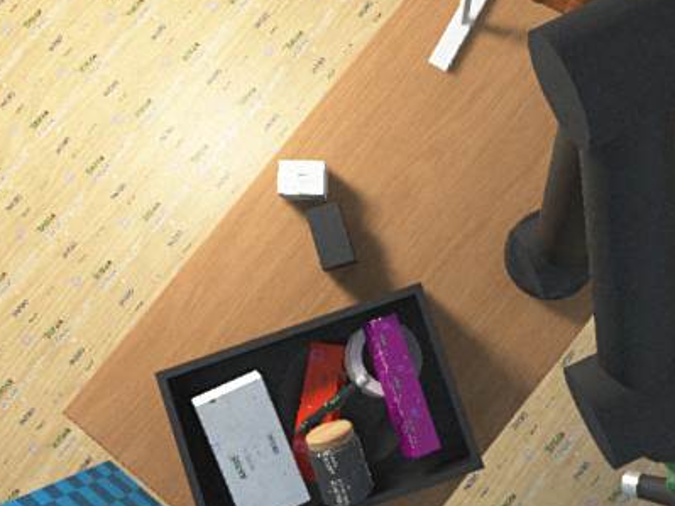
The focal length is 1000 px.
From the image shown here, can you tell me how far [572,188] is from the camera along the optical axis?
3.113ft

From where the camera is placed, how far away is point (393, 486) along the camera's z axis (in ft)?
4.47

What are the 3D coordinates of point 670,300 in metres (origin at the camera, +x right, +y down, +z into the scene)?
(0.273, 0.039, 0.810)

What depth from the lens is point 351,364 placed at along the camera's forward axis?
54.68 inches

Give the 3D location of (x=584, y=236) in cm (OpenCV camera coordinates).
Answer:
(27.6, -1.9, 110.9)

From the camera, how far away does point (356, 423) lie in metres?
1.45

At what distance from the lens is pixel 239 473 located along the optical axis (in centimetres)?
132.4

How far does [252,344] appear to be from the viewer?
1361 mm

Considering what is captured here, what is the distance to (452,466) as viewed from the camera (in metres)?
1.36

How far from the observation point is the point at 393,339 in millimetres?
1360

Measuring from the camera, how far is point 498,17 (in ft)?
4.90

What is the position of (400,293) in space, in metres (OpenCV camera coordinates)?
(0.085, 0.055, 1.352)
